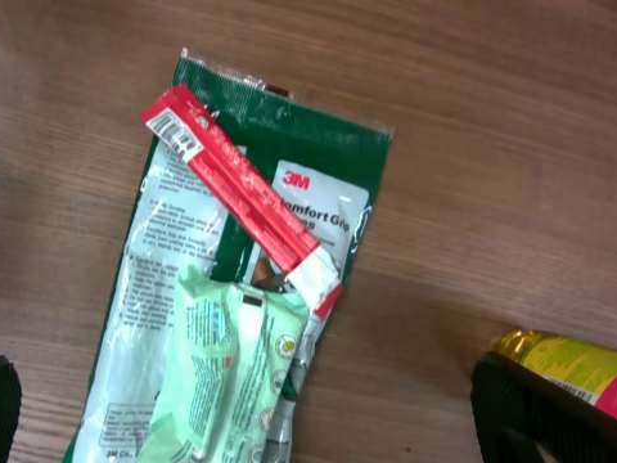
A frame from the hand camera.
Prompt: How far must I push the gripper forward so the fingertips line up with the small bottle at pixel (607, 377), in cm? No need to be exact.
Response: 9

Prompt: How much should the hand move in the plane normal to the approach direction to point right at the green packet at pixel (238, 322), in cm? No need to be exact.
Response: left by 1, then down by 7

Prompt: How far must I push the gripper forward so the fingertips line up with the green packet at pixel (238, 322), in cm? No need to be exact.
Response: 11

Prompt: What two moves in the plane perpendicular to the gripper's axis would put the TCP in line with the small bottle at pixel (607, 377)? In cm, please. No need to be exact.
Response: right by 18, then down by 9

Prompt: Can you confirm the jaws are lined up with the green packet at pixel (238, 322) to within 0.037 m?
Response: Nope.

